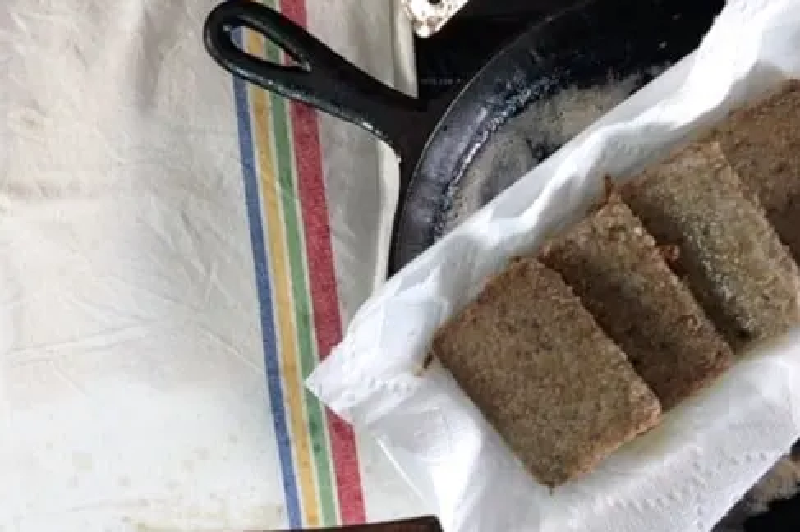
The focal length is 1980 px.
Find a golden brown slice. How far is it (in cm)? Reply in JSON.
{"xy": [546, 373], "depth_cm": 93.1}
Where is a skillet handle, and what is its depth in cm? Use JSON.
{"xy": [316, 76], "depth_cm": 95.6}
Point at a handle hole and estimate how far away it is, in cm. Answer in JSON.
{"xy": [263, 48], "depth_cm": 101.3}
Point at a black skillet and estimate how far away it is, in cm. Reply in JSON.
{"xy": [513, 115], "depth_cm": 98.4}
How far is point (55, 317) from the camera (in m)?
0.99
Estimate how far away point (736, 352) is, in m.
0.94
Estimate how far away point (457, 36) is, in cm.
102.2
